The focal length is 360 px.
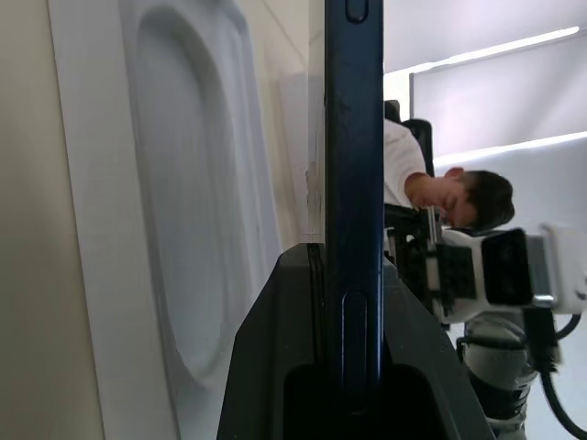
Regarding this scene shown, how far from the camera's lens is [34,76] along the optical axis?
0.337 ft

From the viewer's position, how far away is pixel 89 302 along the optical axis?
0.107m

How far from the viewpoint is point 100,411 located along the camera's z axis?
4.13 inches

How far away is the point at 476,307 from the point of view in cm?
22.2

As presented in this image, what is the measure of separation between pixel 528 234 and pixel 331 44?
0.184m

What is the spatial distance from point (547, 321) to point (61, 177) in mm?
245

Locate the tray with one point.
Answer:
(182, 211)

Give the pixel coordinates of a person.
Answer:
(440, 187)

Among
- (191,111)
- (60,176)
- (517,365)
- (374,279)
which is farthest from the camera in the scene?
(517,365)

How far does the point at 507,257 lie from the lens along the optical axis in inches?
8.02

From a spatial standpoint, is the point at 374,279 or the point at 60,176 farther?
the point at 60,176

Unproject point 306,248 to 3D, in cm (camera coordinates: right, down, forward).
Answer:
(0.3, 0.7, 8.9)

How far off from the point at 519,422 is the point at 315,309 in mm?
380

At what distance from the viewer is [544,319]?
0.671ft

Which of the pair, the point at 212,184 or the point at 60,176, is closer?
the point at 60,176

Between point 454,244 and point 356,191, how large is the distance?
18.9 centimetres

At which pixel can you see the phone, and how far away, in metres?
(354, 138), 0.059 metres

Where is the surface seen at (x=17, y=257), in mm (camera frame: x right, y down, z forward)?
(-70, 9, 91)

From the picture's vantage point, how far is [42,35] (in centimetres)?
10.6

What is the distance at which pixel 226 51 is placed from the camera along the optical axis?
0.212m
